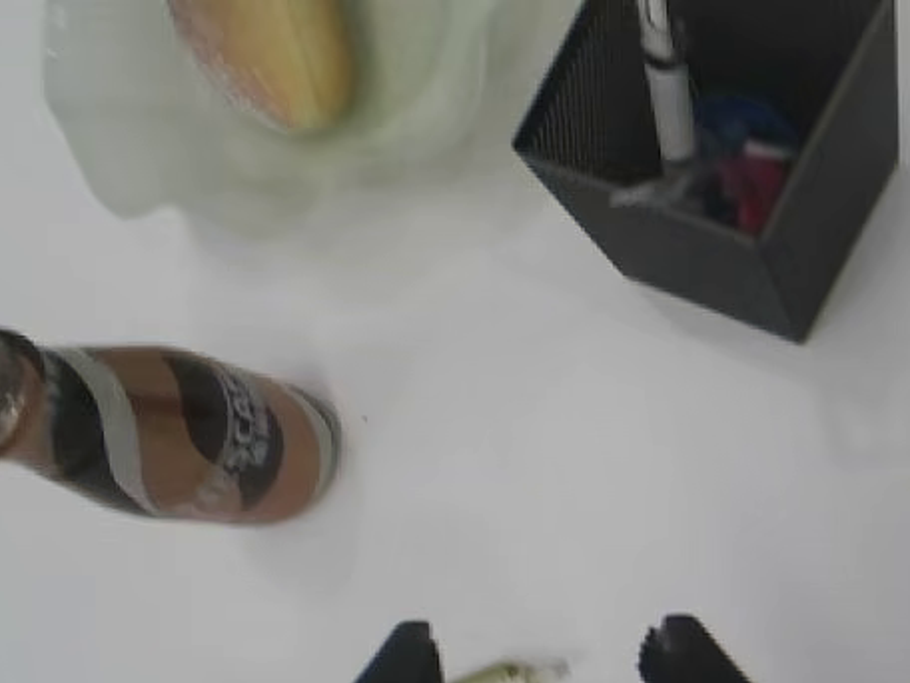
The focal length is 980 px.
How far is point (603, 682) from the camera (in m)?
0.331
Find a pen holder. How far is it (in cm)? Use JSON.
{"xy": [819, 58], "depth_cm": 28.1}
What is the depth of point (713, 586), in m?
0.323
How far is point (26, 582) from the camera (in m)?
0.427
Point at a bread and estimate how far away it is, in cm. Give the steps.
Pixel: (278, 54)
Edge pixels: (204, 66), (352, 66)
Span in the image = 352 - 204 = 148 px
Actual span ~ 5.5 cm
Distance from the camera = focal length * actual span / span in the image = 980 * 5.5 / 148 = 36.4 cm
